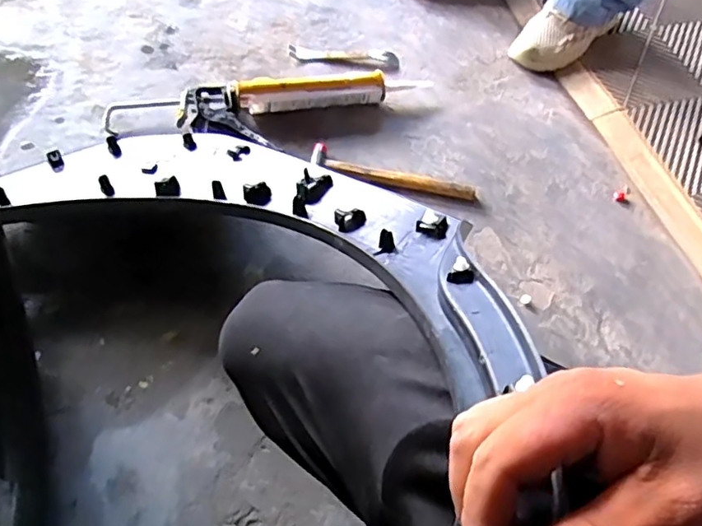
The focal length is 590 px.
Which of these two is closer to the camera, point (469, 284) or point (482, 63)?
point (469, 284)

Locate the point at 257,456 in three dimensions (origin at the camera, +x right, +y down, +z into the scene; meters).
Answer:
(-0.103, 0.213, 0.648)

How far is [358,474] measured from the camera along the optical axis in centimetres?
43.2

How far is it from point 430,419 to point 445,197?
518 mm

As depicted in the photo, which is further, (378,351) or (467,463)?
(378,351)

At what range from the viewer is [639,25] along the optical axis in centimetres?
113.9

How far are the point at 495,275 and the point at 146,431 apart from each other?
487 mm

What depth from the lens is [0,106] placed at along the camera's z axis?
925 mm

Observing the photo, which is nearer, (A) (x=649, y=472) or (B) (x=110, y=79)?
(A) (x=649, y=472)

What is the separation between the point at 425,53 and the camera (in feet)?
3.462

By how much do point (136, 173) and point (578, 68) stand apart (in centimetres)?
76.8

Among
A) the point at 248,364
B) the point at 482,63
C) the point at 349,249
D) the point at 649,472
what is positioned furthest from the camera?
the point at 482,63

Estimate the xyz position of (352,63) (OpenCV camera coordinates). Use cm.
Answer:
(0.3, -34.7, 104.2)

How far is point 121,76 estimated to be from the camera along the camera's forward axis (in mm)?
969

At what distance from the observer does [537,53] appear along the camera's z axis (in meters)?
1.047

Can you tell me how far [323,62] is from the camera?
103.1 cm

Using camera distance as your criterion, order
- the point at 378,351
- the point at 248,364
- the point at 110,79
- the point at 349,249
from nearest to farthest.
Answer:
the point at 378,351, the point at 248,364, the point at 349,249, the point at 110,79

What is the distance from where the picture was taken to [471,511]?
233 mm

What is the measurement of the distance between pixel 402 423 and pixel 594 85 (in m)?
0.851

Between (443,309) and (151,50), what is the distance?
0.790 m

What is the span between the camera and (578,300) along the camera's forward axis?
2.648 feet

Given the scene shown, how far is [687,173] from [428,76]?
443 mm

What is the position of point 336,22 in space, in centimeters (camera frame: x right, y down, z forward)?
(-2.8, -44.2, 110.1)
